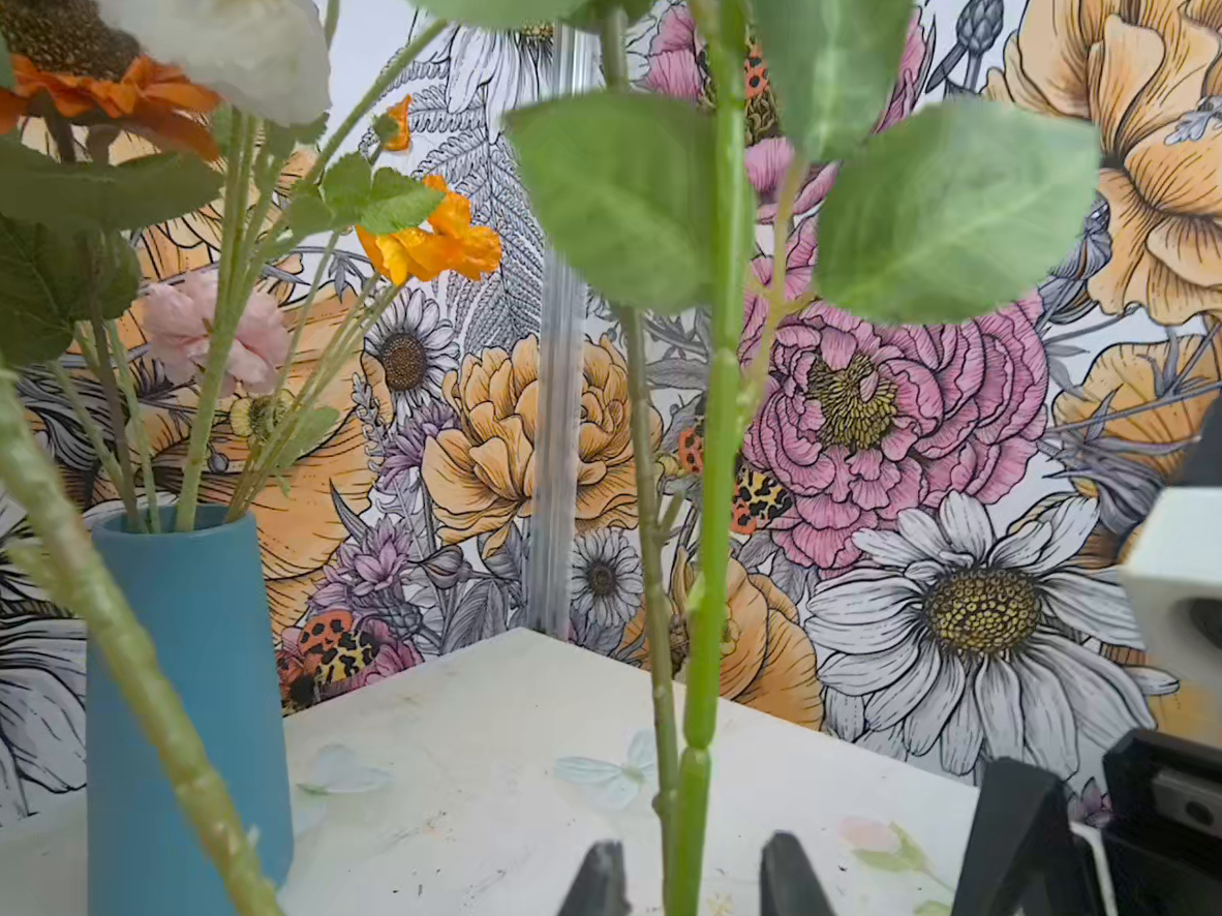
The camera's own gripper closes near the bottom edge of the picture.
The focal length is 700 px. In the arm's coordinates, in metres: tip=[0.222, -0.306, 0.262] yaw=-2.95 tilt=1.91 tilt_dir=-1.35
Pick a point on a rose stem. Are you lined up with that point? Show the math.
Rose stem: at (679, 908)
Where the gripper would land if lowered straight down: (688, 885)
Gap right in the picture ≈ -0.001 m
Gap up in the picture ≈ -0.006 m
Picture right, in the arm's axes = (cos(yaw), sin(yaw)) = (cos(-2.95), sin(-2.95)) = (-0.982, -0.190)
Picture up, in the arm's axes = (-sin(yaw), cos(yaw)) = (0.190, -0.982)
Move = gap right × picture right + gap up × picture up = -0.001 × (-0.982, -0.190) + (-0.006) × (0.190, -0.982) = (0.000, 0.006) m
New position = tip + move = (0.222, -0.306) + (0.000, 0.006) = (0.222, -0.300) m
Distance to move = √(0.000² + 0.006²) = 0.006 m
Lined up (within 0.02 m)? 0.006 < 0.02, so yes
